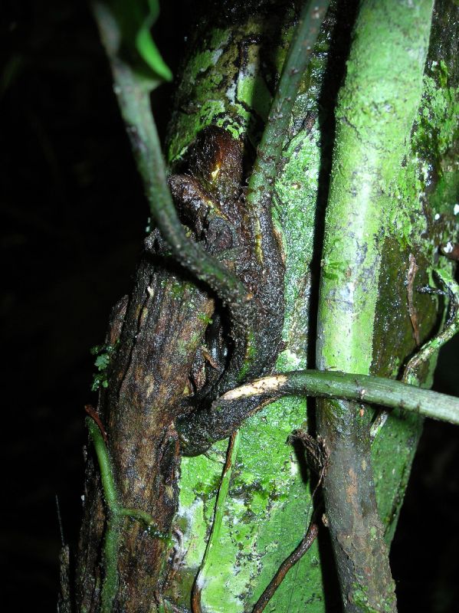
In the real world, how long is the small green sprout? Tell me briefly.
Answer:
Maybe 2.2cm.
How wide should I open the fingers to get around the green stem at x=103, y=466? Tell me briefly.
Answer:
About 0.6cm across.
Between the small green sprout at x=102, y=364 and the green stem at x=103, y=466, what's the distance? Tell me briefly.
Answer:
About 4.6cm.
